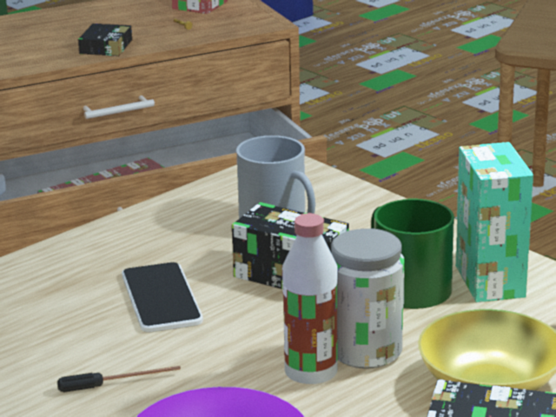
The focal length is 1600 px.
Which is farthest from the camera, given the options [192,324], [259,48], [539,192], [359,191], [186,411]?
[539,192]

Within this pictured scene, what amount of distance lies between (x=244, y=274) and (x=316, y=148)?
76.3 cm

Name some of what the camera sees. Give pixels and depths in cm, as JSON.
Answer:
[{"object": "mug", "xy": [421, 248], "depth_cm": 180.4}]

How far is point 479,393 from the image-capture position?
1.55 metres

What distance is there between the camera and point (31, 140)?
8.438 ft

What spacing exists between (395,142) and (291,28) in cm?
114.2

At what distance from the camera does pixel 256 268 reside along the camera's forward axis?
6.210 feet

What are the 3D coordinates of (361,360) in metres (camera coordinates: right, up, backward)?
(0.090, -0.164, -1.714)

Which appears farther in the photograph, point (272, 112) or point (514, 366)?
point (272, 112)

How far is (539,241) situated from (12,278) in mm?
1660

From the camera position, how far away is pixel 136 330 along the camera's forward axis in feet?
5.93

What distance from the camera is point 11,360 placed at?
1.75 m

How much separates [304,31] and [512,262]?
275.8 centimetres

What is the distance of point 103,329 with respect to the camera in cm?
181.1

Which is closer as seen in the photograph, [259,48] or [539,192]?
[259,48]

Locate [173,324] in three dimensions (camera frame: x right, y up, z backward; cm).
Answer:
(-11.8, -13.1, -180.5)

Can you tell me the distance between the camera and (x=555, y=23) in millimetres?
3186

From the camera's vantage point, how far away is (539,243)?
10.924 ft
